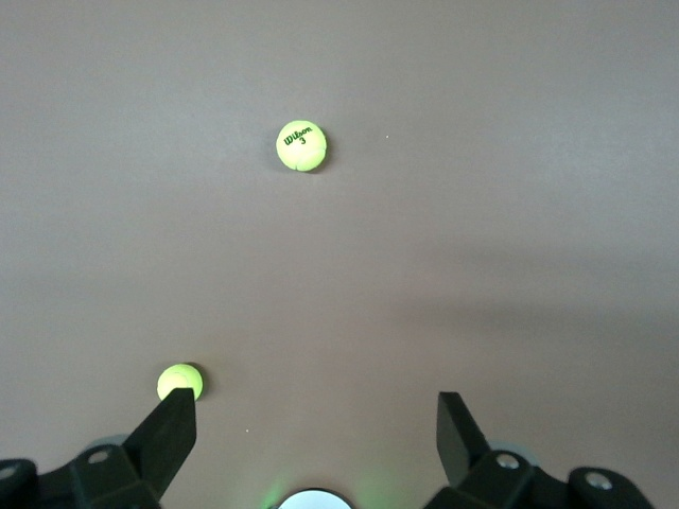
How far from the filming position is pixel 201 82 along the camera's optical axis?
0.598m

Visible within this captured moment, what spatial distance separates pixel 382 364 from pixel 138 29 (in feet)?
2.041

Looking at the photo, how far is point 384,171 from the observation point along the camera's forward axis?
608 millimetres

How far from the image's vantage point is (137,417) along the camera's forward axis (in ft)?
2.303

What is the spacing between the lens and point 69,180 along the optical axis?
63.4cm

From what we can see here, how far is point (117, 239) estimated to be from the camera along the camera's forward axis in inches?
25.48

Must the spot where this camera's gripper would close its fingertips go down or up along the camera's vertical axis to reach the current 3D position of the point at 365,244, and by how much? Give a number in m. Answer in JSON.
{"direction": "up", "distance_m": 0.085}

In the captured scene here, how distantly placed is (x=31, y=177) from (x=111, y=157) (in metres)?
0.137

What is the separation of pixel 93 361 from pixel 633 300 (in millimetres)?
873

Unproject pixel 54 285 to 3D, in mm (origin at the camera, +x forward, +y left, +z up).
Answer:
(666, 471, -44)

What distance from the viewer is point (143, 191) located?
631 millimetres

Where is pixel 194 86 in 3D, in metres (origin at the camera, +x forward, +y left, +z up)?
(0.600, 0.218, 0.254)

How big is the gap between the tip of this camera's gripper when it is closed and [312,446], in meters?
0.592

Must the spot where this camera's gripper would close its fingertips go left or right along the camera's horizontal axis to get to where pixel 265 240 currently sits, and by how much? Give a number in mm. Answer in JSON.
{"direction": "left", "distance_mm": 108}

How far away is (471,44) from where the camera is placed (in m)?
0.571

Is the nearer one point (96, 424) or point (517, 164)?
point (517, 164)

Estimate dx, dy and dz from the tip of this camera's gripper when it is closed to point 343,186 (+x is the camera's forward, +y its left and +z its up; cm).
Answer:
(45.0, -1.1, 17.1)

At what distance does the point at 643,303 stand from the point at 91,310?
87.3 centimetres

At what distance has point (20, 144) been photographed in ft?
2.060

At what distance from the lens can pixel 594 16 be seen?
1.827ft

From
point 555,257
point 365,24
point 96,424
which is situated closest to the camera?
point 365,24

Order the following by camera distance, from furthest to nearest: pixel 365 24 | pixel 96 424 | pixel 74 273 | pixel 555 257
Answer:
1. pixel 96 424
2. pixel 74 273
3. pixel 555 257
4. pixel 365 24

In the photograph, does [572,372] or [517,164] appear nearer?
[517,164]

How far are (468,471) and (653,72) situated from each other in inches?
26.71

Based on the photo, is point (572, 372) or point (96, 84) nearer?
point (96, 84)

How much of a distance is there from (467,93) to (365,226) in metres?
0.238

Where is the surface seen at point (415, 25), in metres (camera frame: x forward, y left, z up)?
(0.570, -0.101, 0.326)
